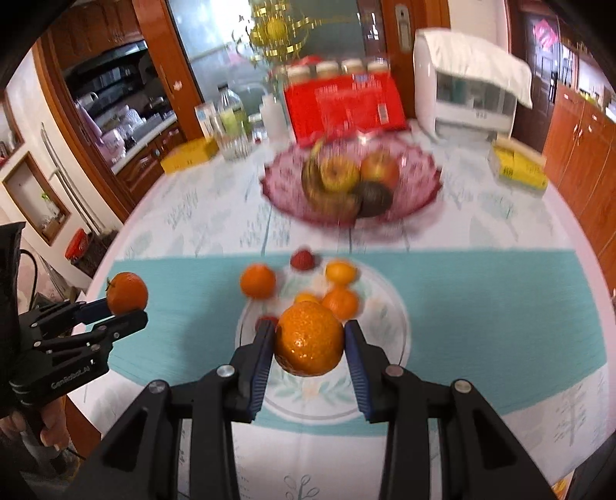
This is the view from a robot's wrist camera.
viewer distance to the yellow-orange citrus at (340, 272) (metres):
0.271
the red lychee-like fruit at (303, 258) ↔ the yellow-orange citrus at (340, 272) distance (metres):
0.050
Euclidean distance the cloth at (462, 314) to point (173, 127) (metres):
2.064
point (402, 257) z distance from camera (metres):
0.296
